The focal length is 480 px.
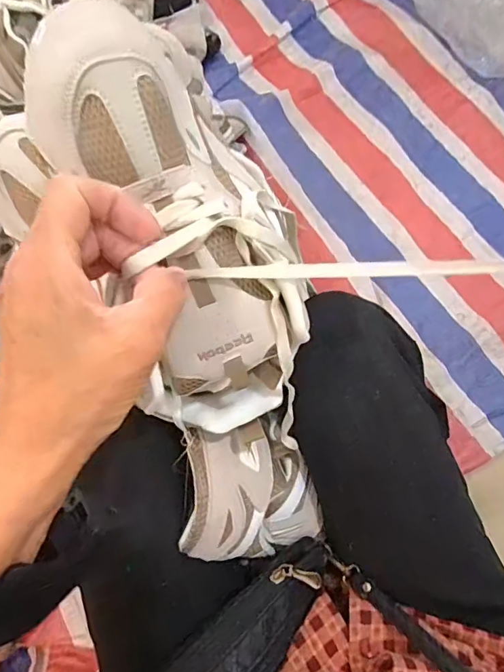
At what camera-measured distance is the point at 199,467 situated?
1.081 feet

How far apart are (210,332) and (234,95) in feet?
3.004

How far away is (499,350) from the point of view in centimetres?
84.0

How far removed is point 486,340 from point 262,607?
68.7 centimetres

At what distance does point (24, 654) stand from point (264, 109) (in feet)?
3.465

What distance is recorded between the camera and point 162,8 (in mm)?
1107

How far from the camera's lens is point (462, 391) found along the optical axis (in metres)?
0.823

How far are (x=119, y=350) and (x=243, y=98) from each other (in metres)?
0.980

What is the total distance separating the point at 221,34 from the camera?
3.678 feet

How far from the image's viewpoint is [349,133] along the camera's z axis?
41.08 inches

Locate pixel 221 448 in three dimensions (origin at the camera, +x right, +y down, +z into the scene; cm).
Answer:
(-2.1, 8.2, 34.4)

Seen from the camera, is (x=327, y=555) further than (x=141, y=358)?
Yes

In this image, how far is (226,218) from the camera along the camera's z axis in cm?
27.4

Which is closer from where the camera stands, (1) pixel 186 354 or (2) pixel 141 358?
(2) pixel 141 358

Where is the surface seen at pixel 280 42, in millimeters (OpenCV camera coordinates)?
(65, -625, 1099)

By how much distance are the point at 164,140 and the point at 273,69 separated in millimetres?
948

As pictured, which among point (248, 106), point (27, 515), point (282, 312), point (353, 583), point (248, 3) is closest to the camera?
point (27, 515)

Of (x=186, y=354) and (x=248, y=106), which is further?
(x=248, y=106)

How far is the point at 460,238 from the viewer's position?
0.924 metres

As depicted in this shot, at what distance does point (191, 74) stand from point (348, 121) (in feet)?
1.300

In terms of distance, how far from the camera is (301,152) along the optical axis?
3.321 ft

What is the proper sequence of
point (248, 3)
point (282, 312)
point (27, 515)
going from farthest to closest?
point (248, 3) > point (282, 312) > point (27, 515)

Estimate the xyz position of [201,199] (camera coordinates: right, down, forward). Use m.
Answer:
(-0.027, -0.074, 0.278)
